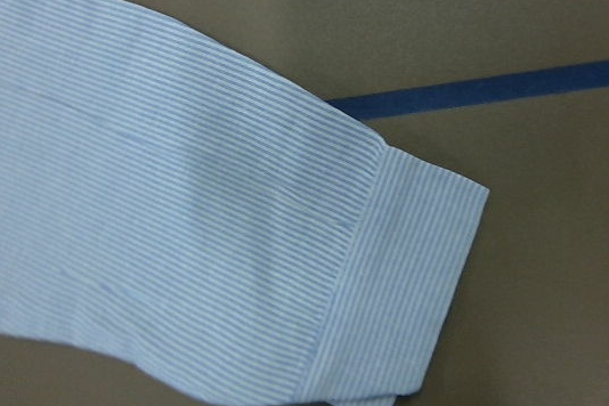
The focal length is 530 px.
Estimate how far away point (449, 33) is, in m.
0.209
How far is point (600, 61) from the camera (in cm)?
20.2
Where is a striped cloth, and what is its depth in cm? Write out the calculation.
Position in the image: (192, 221)
Opposite edges: (136, 365), (241, 55)
Apparent size = √((241 - 136)² + (365 - 55)²) = 327 px
Actual size ≈ 13.3 cm
Distance from the camera = focal length × actual size / apparent size = 530 × 13.3 / 327 = 21.6 cm
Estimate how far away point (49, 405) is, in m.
0.230
